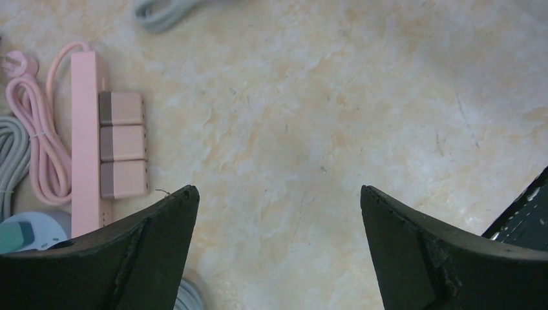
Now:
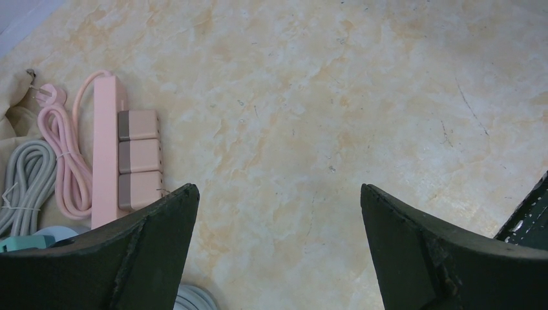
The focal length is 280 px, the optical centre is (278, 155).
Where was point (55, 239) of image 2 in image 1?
[33, 227]
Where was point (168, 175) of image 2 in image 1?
[154, 164]
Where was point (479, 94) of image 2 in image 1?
[476, 104]
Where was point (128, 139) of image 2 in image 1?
[111, 125]
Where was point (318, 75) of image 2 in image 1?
[316, 68]
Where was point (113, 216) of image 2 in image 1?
[95, 207]
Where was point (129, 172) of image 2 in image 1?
[112, 160]
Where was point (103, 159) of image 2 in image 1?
[83, 145]
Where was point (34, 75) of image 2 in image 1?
[1, 39]
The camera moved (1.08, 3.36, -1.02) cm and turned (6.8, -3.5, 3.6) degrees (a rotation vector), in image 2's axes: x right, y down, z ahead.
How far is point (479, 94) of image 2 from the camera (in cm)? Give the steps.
Match in image 1: (476, 104)
Lens distortion: small
Without the rotation = (476, 104) rotated by (-6.8, 3.5, -3.6) degrees = (496, 123)
Shift in y = 123 - 94 = 29 px
Pixels from centre = 123 - 155 = -32 px
Depth = (focal length · move down - pixels from centre · move ahead) / shift = (280 · 3.36 - (-32) · (-1.02)) / 29 = (940.8 - 32.64) / 29 = 908.16 / 29 = 31.3 cm
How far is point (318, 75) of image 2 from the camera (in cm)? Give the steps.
Match in image 1: (316, 68)
Lens distortion: small
Without the rotation = (316, 68) rotated by (-6.8, 3.5, -3.6) degrees = (328, 100)
Shift in y = 100 - 75 = 25 px
Pixels from centre = 100 - 155 = -55 px
Depth = (focal length · move down - pixels from centre · move ahead) / shift = (280 · 3.36 - (-55) · (-1.02)) / 25 = (940.8 - 56.1) / 25 = 884.7 / 25 = 35.4 cm
